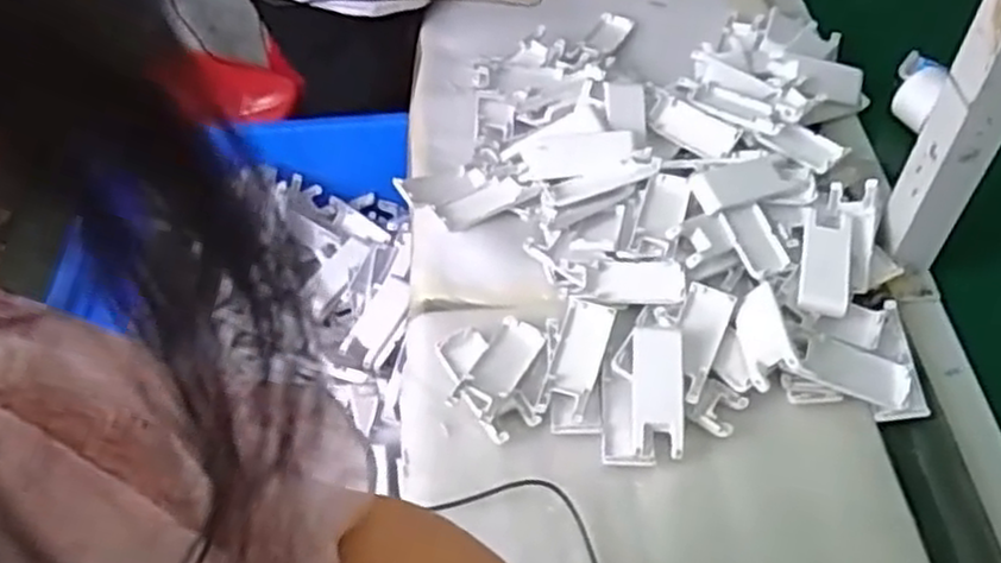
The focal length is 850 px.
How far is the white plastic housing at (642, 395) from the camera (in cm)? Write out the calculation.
Endpoints: (642, 326), (643, 465)
True size ≈ 10.8 cm
Apparent size = √((643 - 642)² + (465 - 326)²) = 139 px
Distance from the camera = focal length × true size / apparent size = 850 × 10.8 / 139 = 66.0 cm
